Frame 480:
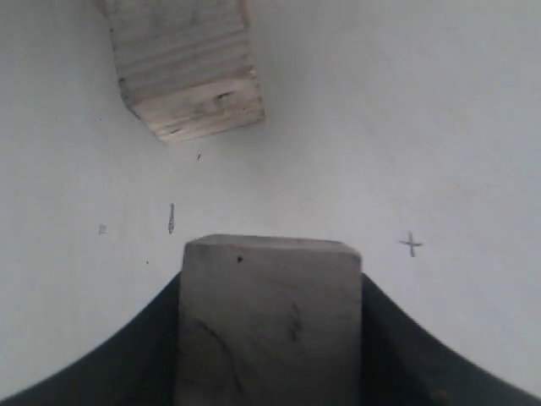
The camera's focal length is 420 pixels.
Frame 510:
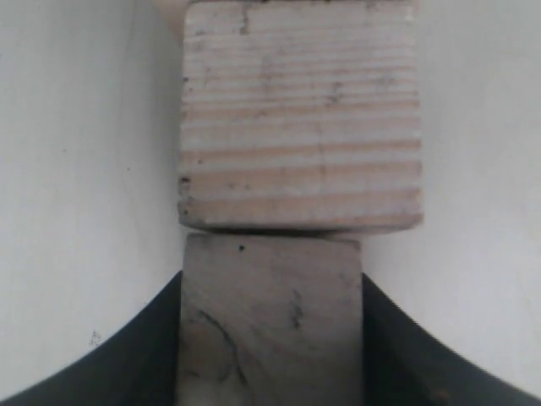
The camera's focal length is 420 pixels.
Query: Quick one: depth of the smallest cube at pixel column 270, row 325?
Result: approximately 8.4 cm
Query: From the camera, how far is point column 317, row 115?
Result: approximately 8.4 cm
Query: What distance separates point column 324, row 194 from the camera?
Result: approximately 8.1 cm
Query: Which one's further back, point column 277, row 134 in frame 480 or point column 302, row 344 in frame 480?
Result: point column 277, row 134 in frame 480
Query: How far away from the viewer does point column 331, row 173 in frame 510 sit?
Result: approximately 8.2 cm
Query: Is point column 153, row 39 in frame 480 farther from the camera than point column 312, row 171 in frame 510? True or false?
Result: true
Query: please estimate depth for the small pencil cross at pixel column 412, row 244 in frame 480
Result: approximately 18.9 cm
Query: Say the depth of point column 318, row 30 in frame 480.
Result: approximately 21.4 cm
